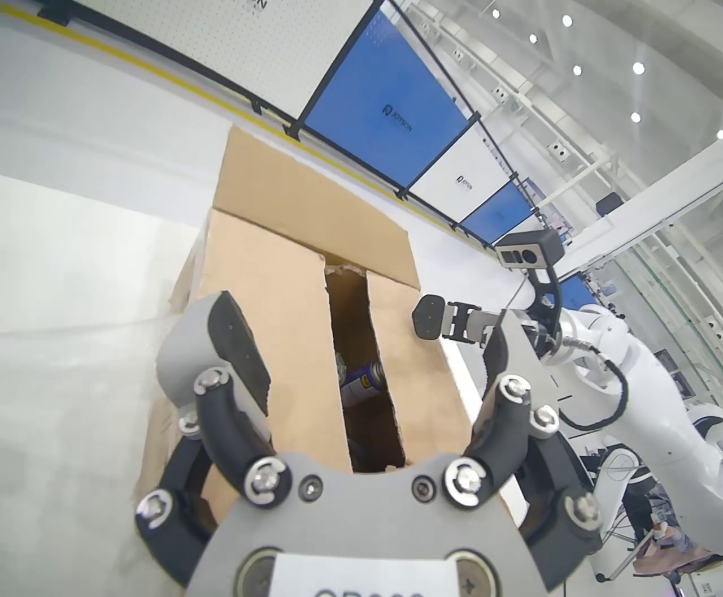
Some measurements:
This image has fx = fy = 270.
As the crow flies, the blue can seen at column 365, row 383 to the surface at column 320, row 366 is 13.7 centimeters.
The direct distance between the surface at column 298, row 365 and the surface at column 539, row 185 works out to 836.6 centimeters.
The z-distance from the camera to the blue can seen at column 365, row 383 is 35.0 centimeters.
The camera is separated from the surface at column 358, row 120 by 225.6 centimeters.
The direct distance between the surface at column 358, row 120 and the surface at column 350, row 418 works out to 251.9 centimeters.
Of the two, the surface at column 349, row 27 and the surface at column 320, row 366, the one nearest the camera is the surface at column 320, row 366.
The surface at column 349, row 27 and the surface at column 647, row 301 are 888.7 centimeters apart.
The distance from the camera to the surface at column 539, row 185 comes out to 667.5 centimeters.
